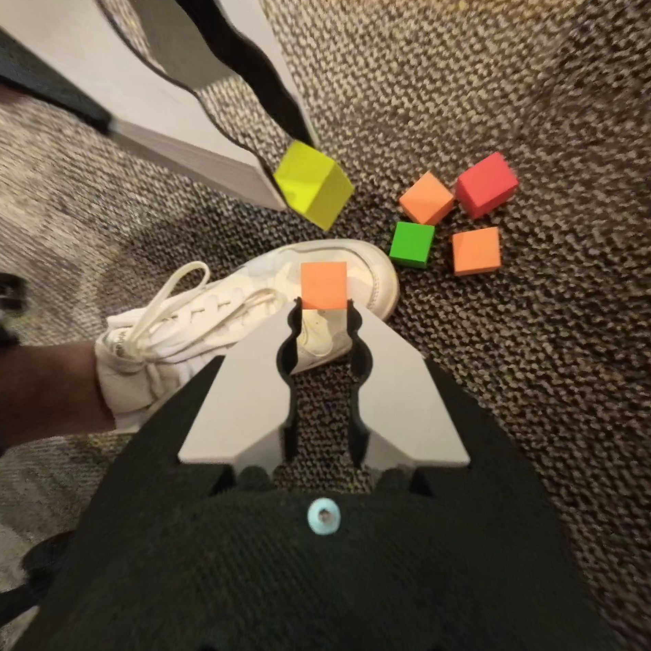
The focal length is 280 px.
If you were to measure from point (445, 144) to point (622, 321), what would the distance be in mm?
168

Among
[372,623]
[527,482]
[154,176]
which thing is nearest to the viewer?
[372,623]

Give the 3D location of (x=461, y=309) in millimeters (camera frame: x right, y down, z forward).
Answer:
(102, -12, 205)

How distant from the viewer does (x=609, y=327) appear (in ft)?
0.58

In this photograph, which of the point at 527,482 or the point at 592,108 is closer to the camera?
the point at 527,482

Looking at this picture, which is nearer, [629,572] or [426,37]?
[629,572]

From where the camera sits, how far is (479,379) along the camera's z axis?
0.20 metres

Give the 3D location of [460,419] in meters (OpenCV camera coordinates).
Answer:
(0.036, 0.025, 0.072)

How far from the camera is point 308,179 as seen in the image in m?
0.12

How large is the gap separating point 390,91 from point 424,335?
0.20 m

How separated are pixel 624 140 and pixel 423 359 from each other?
0.21 metres

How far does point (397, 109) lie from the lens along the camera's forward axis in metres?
0.22

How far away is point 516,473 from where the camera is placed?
6.1cm

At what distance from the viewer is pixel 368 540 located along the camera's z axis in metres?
0.05

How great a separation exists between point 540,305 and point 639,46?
162mm

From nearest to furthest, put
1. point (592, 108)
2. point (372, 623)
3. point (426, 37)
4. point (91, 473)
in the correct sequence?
point (372, 623) → point (592, 108) → point (426, 37) → point (91, 473)

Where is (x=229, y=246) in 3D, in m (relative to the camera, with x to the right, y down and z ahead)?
(-0.097, -0.080, 0.277)

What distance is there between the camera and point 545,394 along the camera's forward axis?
189 mm

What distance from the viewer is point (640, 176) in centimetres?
16.8

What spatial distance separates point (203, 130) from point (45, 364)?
6.28 inches

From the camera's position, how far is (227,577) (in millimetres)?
43

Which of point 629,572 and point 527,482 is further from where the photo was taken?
point 629,572

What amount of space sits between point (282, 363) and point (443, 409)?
5.1 cm
